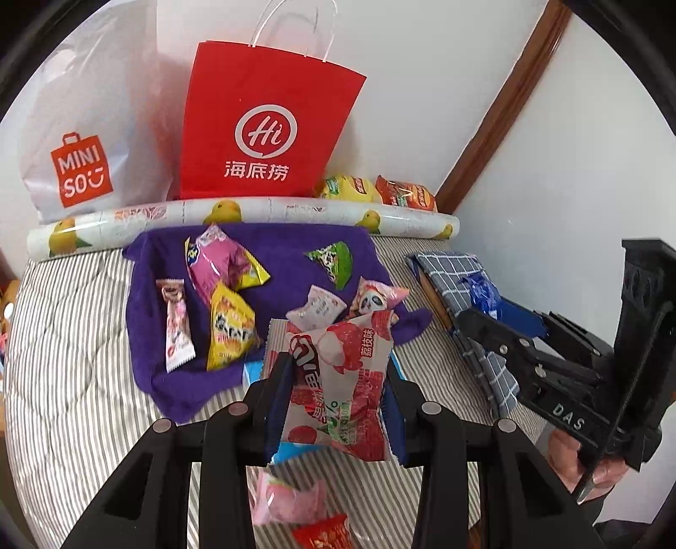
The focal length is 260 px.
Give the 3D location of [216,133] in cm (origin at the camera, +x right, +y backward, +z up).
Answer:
(-15.0, -26.3, 20.5)

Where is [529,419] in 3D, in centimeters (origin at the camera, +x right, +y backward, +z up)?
(39.7, -36.5, -25.6)

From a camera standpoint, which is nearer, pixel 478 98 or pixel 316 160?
pixel 316 160

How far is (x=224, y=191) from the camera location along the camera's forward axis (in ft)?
1.136

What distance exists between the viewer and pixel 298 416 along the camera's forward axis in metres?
0.117

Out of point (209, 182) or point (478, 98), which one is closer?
point (209, 182)

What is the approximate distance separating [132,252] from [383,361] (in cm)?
34.2

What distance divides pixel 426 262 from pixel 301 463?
383mm

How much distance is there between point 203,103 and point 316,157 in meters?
0.190

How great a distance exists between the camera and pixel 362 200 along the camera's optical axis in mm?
497

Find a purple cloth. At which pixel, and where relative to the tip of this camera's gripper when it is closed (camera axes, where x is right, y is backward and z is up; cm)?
(286, 253), offset (-6.9, -25.1, 9.4)

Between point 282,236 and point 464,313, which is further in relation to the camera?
point 282,236

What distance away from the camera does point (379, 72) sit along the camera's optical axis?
355mm

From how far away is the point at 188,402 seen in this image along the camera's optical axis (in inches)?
7.94

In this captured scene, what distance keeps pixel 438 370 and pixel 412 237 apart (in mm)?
306

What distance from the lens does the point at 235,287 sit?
297mm

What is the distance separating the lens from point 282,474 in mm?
205

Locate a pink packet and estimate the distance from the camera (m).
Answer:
[286,498], 0.162 m

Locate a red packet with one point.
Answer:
[324,534]

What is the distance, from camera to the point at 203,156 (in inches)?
11.21

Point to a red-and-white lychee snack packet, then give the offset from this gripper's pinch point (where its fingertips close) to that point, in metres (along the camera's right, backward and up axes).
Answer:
[338,379], offset (0.002, 0.027, -0.001)
